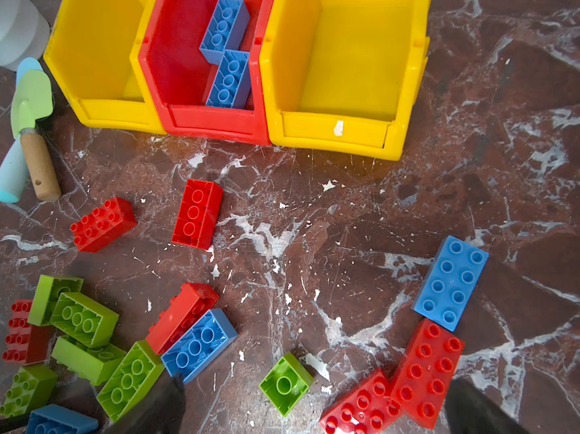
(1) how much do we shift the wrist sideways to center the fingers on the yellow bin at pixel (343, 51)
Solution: Laterally, the yellow bin at pixel (343, 51) lies away from the gripper tips by 3.8 cm to the right.
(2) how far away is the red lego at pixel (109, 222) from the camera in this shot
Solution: The camera sees the red lego at pixel (109, 222) at a depth of 29.4 cm.
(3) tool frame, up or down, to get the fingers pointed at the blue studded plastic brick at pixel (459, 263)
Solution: To aim directly at the blue studded plastic brick at pixel (459, 263), the end effector must shift, in its own frame, down.
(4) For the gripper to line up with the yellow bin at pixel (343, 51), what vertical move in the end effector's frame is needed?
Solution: For the arm to point straight at the yellow bin at pixel (343, 51), its up/down shift in the gripper's own frame is 12.5 cm up.
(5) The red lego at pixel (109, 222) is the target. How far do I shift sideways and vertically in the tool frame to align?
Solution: Aligning the claw with the red lego at pixel (109, 222) in the gripper's own frame takes 21.9 cm to the left and 3.0 cm down.
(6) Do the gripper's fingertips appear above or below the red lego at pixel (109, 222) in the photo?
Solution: The gripper's fingertips appear below the red lego at pixel (109, 222) in the photo.
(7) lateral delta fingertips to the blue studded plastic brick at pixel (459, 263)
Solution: Laterally, the blue studded plastic brick at pixel (459, 263) lies away from the gripper tips by 12.0 cm to the right.
